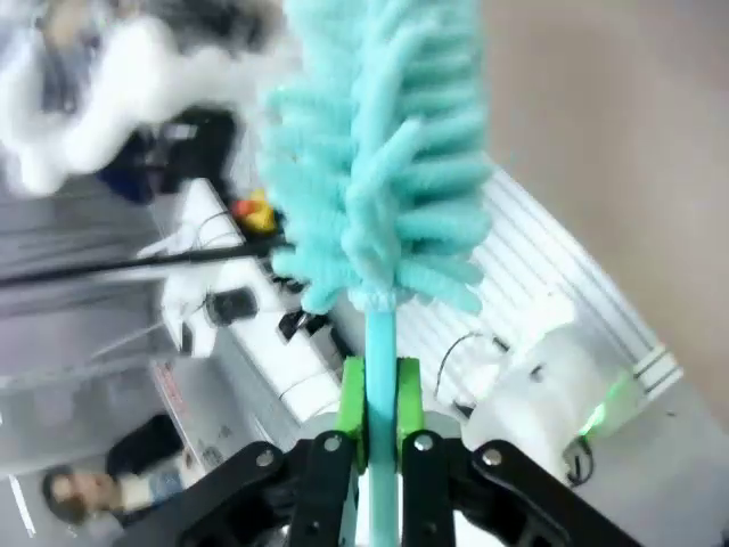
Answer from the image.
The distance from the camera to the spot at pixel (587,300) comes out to 53cm.
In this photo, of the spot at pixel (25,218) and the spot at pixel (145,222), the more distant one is the spot at pixel (145,222).
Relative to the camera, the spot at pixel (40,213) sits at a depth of 268cm.
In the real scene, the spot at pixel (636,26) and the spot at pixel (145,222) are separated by 384cm, point to point.
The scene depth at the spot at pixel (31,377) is 234cm.
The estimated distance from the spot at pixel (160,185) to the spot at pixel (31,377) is 192cm.
